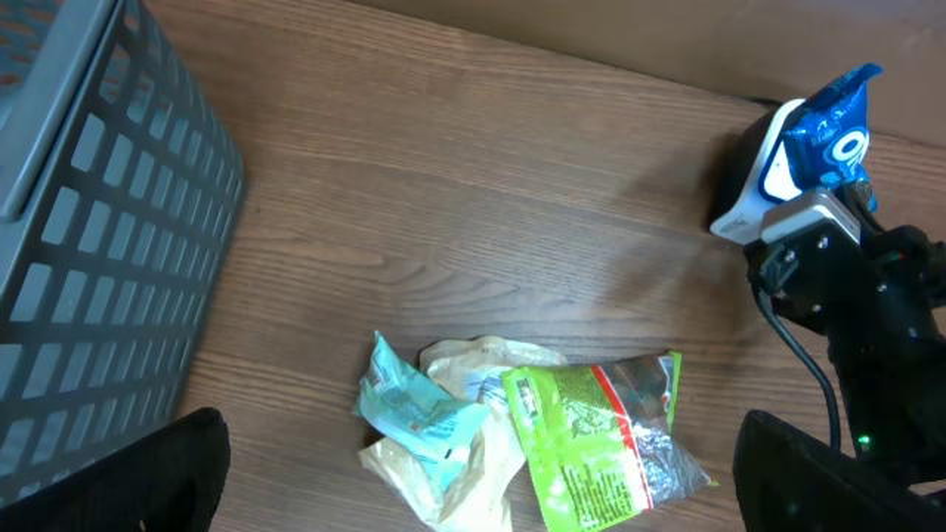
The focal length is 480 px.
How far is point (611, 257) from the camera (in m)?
0.477
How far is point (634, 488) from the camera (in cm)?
38.9
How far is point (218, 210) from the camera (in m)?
0.399
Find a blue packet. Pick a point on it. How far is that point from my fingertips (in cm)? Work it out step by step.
Where the fingertips would meet: at (470, 437), depth ≈ 9.5 cm
Blue packet: at (429, 420), depth ≈ 37.1 cm
Ahead = object depth − fingertip depth = 37.1 − 9.5 = 27.6 cm
Right of the fingertips ≈ -3.5 cm
Down from the fingertips ≈ 8.4 cm
Distance = √(ahead² + right² + down²) = √(27.6² + (-3.5)² + 8.4²) = 29.1 cm
